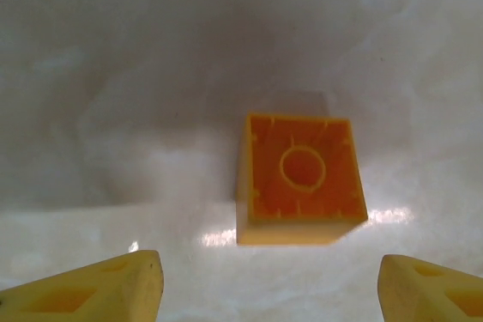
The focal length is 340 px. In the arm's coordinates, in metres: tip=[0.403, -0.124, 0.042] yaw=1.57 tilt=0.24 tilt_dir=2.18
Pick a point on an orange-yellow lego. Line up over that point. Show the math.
Orange-yellow lego: pixel (300, 182)
Spot straight below the gripper: (265, 248)
Gap right in the image ≈ 0.010 m
Gap up in the image ≈ 0.023 m
Image right, in the arm's axes = (cos(yaw), sin(yaw)) = (cos(1.57), sin(1.57)) = (0.001, 1.000)
Image up, in the arm's axes = (-sin(yaw), cos(yaw)) = (-1.000, 0.001)
Move = gap right × image right + gap up × image up = 0.010 × (0.001, 1.000) + 0.023 × (-1.000, 0.001) = (-0.023, 0.010) m
New position = tip + move = (0.403, -0.124) + (-0.023, 0.010) = (0.380, -0.114) m
Length of the move = √((-0.023)² + 0.010²) = 0.025 m
Lined up before the move (within 0.02 m)? 0.025 ≥ 0.02, so no
